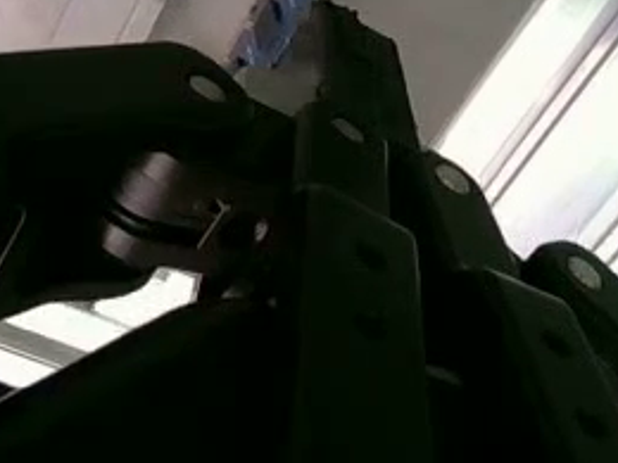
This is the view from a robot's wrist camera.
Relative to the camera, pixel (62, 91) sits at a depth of 0.102 meters.
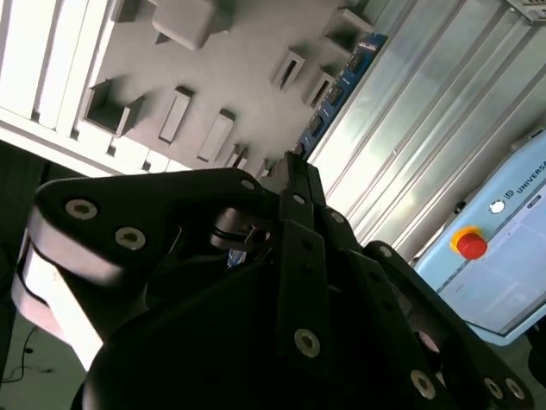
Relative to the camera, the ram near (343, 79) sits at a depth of 0.167 meters.
